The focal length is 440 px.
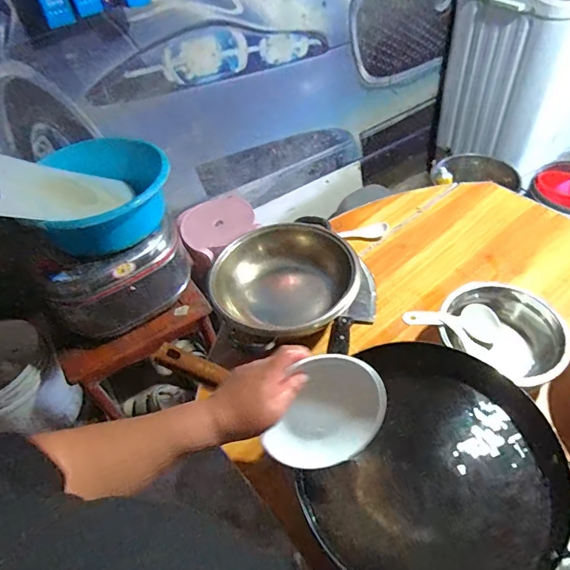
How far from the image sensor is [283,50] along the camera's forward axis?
1374 millimetres

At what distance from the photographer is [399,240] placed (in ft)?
3.148

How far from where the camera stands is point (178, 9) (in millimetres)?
1140

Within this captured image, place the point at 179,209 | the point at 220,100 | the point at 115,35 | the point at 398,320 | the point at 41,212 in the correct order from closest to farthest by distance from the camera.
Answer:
the point at 398,320
the point at 41,212
the point at 115,35
the point at 220,100
the point at 179,209

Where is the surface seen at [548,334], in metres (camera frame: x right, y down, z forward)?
(0.406, 0.077, 0.678)

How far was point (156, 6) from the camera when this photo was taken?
1.100 meters

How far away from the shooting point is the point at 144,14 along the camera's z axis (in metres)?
1.088

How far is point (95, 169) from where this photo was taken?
1.159 m

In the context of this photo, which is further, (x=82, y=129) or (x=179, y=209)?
(x=179, y=209)

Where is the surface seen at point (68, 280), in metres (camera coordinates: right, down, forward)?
(-0.536, -0.010, 1.090)

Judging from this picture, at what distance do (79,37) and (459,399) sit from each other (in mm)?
1139

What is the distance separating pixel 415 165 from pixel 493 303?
146.5 cm

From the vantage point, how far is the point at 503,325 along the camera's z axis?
76.0 centimetres

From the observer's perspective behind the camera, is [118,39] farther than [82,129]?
No

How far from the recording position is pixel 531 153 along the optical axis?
5.903ft

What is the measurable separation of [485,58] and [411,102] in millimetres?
303

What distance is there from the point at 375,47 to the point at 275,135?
1.578ft

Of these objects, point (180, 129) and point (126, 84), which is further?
point (180, 129)

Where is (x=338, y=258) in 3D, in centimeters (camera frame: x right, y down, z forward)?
(10.6, -5.2, 86.6)

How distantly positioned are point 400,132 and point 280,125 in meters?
0.629

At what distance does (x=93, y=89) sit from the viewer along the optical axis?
115.2 centimetres

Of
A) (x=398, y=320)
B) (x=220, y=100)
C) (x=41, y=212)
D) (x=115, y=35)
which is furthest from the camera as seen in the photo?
(x=220, y=100)

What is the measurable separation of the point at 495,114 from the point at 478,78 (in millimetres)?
156
